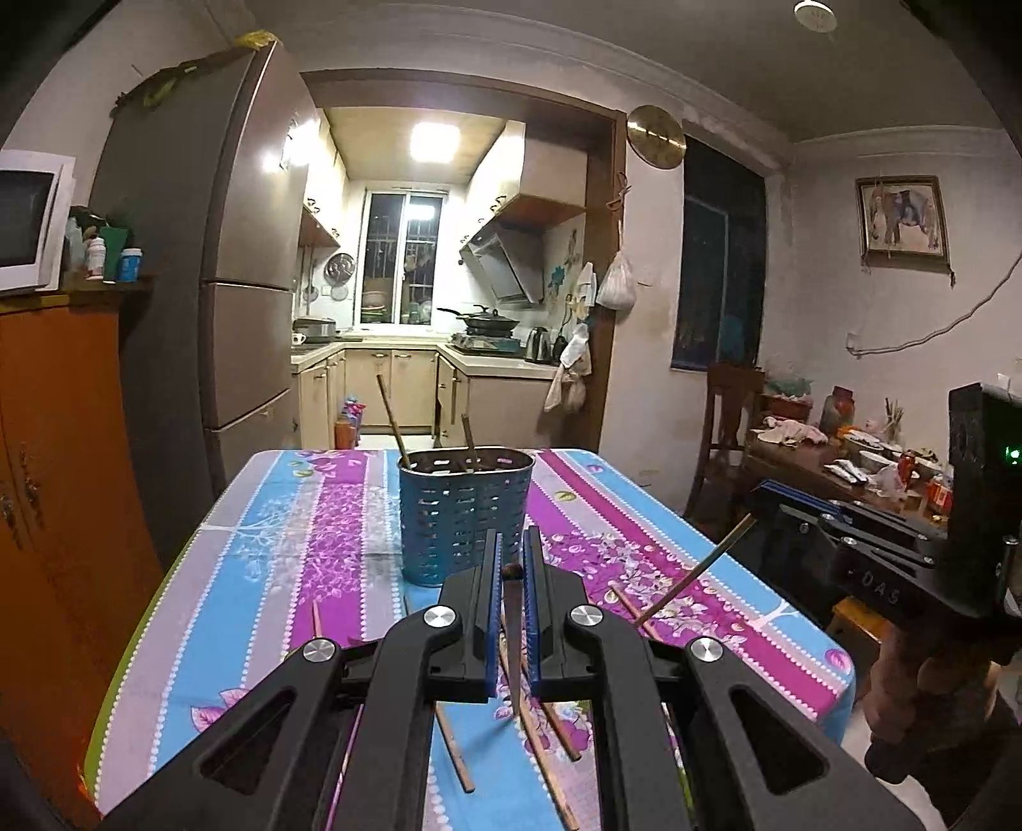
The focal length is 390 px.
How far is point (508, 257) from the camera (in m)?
2.314
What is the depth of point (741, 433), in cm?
198.4
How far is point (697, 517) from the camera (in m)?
2.027
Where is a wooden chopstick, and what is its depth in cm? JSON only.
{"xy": [527, 720], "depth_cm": 26.0}
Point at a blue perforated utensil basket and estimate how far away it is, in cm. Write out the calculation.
Pixel: (452, 503)
Opposite edges: (401, 518), (523, 514)
Size in pixels = √((523 − 401)² + (518 − 514)²) = 122 px
Physical size ≈ 13.7 cm
Distance from the camera = focal length × physical size / size in pixels = 390 × 13.7 / 122 = 43.8 cm
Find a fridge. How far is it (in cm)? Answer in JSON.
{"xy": [218, 367], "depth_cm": 73.4}
